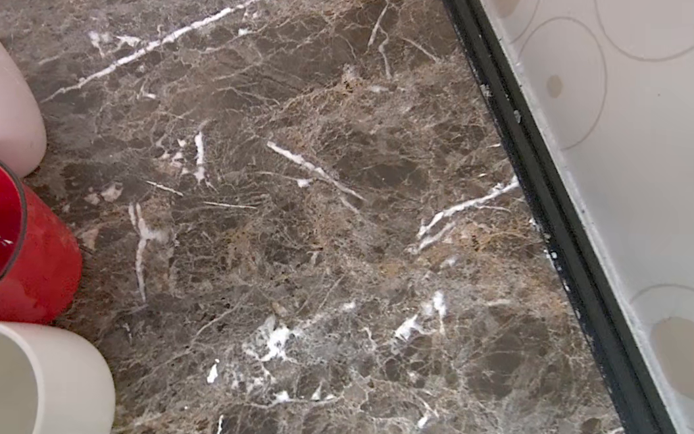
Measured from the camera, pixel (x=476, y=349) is 32 cm away.
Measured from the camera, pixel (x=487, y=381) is 31 cm away.
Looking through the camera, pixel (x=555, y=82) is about 43 cm away.
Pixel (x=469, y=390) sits 30 cm from the camera.
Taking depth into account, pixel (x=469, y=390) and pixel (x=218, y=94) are 28 cm apart.
